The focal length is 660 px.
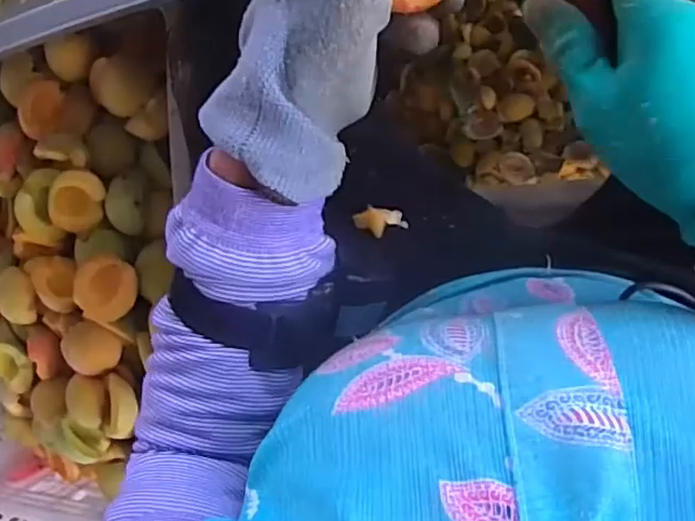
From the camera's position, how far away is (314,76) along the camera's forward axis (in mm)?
262

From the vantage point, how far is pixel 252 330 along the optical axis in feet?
1.038

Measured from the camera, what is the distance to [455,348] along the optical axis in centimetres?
26.8

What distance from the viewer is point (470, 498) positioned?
210 mm

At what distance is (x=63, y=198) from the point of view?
57.3cm

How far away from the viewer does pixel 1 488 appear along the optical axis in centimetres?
67.3

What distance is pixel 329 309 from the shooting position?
0.349 meters

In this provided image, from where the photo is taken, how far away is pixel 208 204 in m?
0.288

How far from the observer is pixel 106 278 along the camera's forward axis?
564mm
